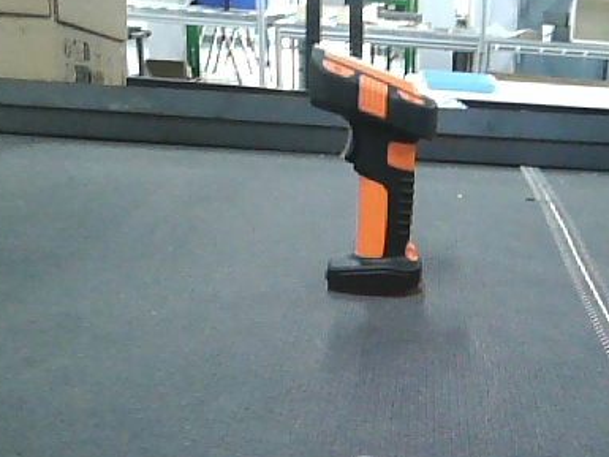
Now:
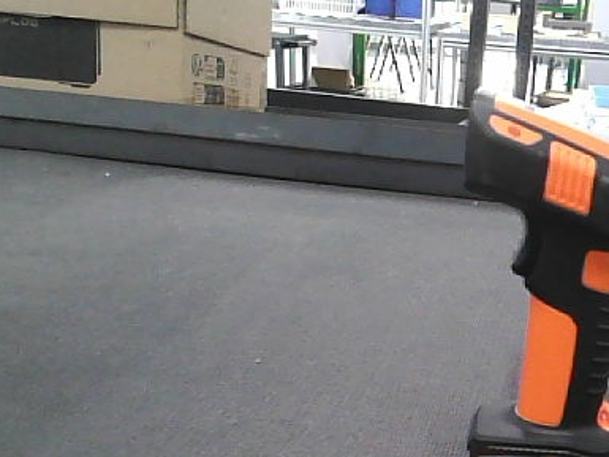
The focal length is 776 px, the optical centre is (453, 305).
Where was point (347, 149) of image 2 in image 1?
[209, 115]
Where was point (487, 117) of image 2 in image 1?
[321, 61]
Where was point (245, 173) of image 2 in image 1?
[120, 139]
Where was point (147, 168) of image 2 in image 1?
[29, 138]
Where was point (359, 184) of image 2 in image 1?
[222, 144]
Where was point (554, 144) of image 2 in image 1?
[362, 76]
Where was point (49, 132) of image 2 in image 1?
out of view
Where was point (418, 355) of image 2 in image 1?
[287, 242]
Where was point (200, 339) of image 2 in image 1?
[121, 240]
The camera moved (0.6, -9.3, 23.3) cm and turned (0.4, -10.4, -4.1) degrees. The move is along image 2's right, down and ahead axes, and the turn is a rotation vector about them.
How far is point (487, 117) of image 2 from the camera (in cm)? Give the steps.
Match in image 1: (321, 61)
Lens distortion: small
Without the rotation = (321, 61) rotated by (-0.4, 10.4, 4.1) degrees = (480, 66)
Parallax in y = 66 - 117 = -51 px
Pixels from centre = 66 - 305 = -239 px
Depth = (focal length · move down - pixels from centre · move ahead) / parallax = (776 · (-9.3) - (-239) · 23.3) / (-51) = (-7216.8 - (-5568.7)) / (-51) = -1648.1 / (-51) = 32.3 cm
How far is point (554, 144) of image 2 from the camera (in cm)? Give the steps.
Match in image 1: (362, 76)
Lens distortion: small
Without the rotation = (362, 76) rotated by (-0.4, 10.4, 4.1) degrees = (520, 82)
Parallax in y = 82 - 144 = -62 px
Pixels from centre = 82 - 305 = -223 px
Depth = (focal length · move down - pixels from centre · move ahead) / parallax = (776 · (-9.3) - (-223) · 23.3) / (-62) = (-7216.8 - (-5195.9)) / (-62) = -2020.9 / (-62) = 32.6 cm
